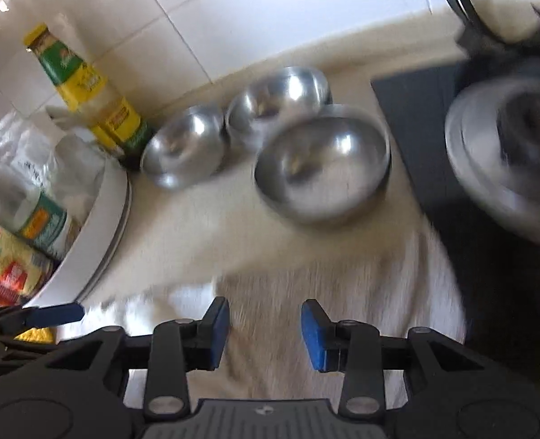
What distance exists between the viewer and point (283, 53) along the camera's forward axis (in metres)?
0.414

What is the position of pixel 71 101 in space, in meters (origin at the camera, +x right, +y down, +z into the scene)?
(-0.255, -0.154, 0.364)

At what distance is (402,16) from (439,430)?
0.466 m

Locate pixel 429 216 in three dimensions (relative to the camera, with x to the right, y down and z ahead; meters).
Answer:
(0.125, -0.003, 0.243)

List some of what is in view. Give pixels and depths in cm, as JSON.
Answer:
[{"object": "towel", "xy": [334, 276], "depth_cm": 25.4}]

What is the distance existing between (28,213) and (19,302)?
140 millimetres

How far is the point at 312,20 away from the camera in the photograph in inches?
14.93

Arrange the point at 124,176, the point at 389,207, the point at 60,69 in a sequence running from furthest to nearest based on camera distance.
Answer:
1. the point at 124,176
2. the point at 60,69
3. the point at 389,207

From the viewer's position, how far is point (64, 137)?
429 mm

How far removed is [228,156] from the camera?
0.403 meters

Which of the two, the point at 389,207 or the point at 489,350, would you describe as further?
the point at 389,207

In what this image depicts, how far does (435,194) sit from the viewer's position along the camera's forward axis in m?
0.252

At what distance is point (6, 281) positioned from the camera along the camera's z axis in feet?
1.005

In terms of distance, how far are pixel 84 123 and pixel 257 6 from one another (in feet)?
0.903

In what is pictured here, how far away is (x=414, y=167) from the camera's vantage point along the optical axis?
276mm

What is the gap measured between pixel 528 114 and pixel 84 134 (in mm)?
608

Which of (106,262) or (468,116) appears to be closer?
(468,116)

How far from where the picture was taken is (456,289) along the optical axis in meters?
0.199
